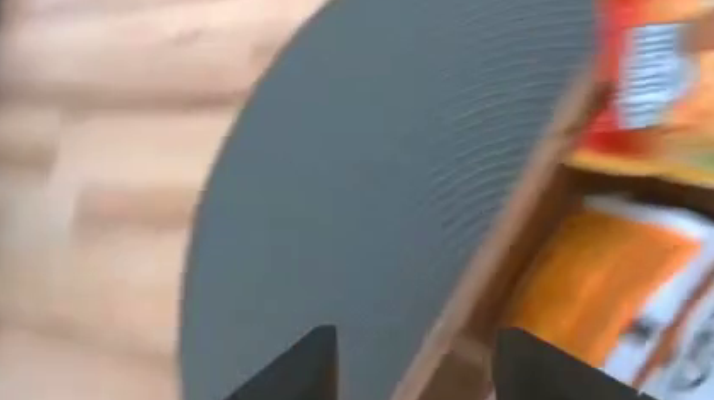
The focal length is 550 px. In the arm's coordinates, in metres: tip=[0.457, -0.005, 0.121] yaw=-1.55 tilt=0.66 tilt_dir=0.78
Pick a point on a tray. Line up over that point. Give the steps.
Tray: pixel (467, 317)
Where the gripper would land: (546, 331)
Offset right in the image ≈ -0.017 m
Offset up in the image ≈ 0.006 m
Image right, in the arm's axes = (cos(yaw), sin(yaw)) = (cos(-1.55), sin(-1.55)) = (0.021, -1.000)
Image up, in the arm's axes = (-sin(yaw), cos(yaw)) = (1.000, 0.021)
Move = offset right · image right + offset up · image up = -0.017 · (0.021, -1.000) + 0.006 · (1.000, 0.021) = (0.006, 0.017) m
New position = tip + move = (0.457, -0.005) + (0.006, 0.017) = (0.463, 0.012) m
Length of the move = √(0.006² + 0.017²) = 0.018 m
Already lined up (within 0.02 m)? 0.018 < 0.02, so yes
